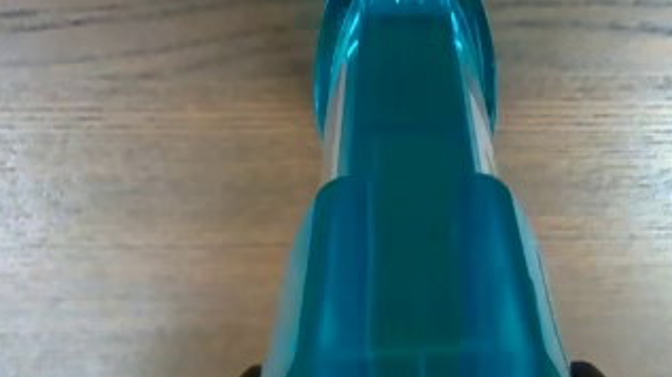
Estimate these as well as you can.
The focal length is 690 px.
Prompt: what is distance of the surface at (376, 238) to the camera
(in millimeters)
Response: 73

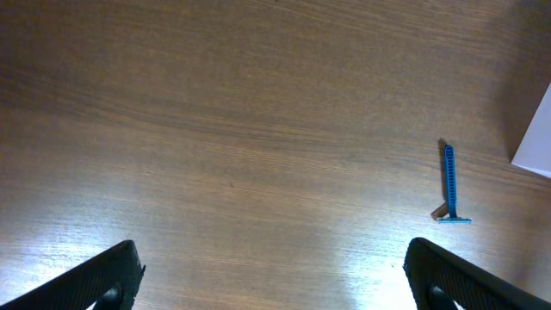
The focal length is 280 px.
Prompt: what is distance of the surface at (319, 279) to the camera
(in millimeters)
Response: 410

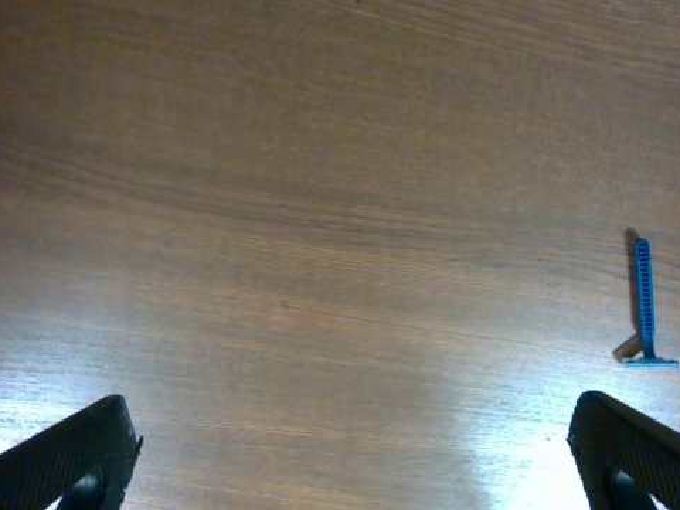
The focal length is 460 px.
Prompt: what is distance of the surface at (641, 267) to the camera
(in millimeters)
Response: 376

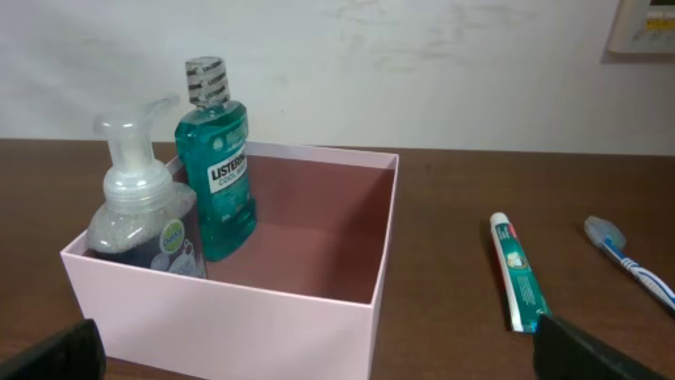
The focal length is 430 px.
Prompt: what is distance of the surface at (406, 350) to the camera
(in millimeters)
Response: 311

